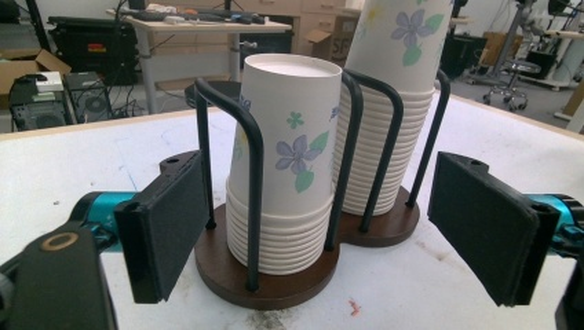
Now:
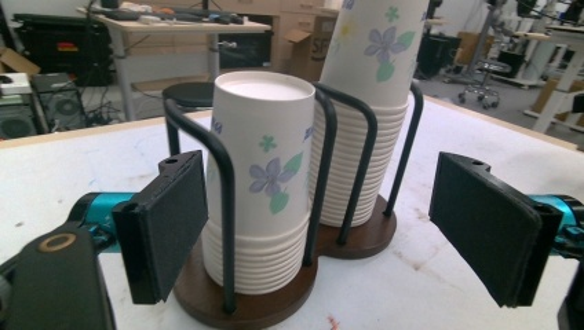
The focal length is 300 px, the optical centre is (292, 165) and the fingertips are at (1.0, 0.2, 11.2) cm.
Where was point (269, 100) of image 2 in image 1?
[298, 76]
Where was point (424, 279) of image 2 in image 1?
[448, 270]
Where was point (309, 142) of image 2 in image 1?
[335, 122]
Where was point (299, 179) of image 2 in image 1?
[324, 159]
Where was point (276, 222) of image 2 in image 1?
[300, 201]
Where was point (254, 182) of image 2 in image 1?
[280, 159]
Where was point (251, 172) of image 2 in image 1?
[278, 149]
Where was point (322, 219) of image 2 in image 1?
[344, 206]
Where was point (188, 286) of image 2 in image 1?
[211, 264]
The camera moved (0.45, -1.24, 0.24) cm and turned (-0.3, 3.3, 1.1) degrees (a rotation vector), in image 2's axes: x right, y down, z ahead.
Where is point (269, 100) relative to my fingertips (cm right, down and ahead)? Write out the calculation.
In image 1: (298, 76)
Lens distortion: small
Without the rotation = (298, 76) rotated by (0.3, -3.3, -1.1) degrees = (279, 74)
Parallax in y = 74 − 100 = -26 px
Pixels from centre = 74 − 165 = -91 px
Depth = (focal length × move down − pixels from centre × move ahead) ÷ parallax = (300 × (-1.24) − (-91) × 0.24) ÷ (-26) = (-372 − (-21.84)) ÷ (-26) = -350.16 ÷ (-26) = 13.5 cm
Right of the camera = (x − centre x) × depth ÷ focal length = (269 − 292) × 13.5 ÷ 300 = -1.0 cm
Down from the camera = (y − centre y) × depth ÷ focal length = (100 − 165) × 13.5 ÷ 300 = -2.9 cm
From the fingertips = (right, down, depth) − fingertips = (-1.0, -2.9, 13.5) − (1.0, 0.2, 11.2) = (-2.0, -3.1, 2.3) cm
Is that point where the fingertips would close? no
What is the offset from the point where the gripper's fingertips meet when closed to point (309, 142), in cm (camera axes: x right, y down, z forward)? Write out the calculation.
In image 1: (335, 122)
Lens distortion: small
Without the rotation = (335, 122) rotated by (0.3, -3.3, -1.1) degrees = (317, 120)
Parallax in y = 120 − 142 = -22 px
Pixels from centre = 120 − 165 = -45 px
Depth = (focal length × move down − pixels from centre × move ahead) ÷ parallax = (300 × (-1.24) − (-45) × 0.24) ÷ (-22) = (-372 − (-10.8)) ÷ (-22) = -361.2 ÷ (-22) = 16.4 cm
Right of the camera = (x − centre x) × depth ÷ focal length = (309 − 292) × 16.4 ÷ 300 = 0.9 cm
Down from the camera = (y − centre y) × depth ÷ focal length = (142 − 165) × 16.4 ÷ 300 = -1.3 cm
From the fingertips = (right, down, depth) − fingertips = (0.9, -1.3, 16.4) − (1.0, 0.2, 11.2) = (-0.1, -1.5, 5.2) cm
Is that point where the fingertips would close? no
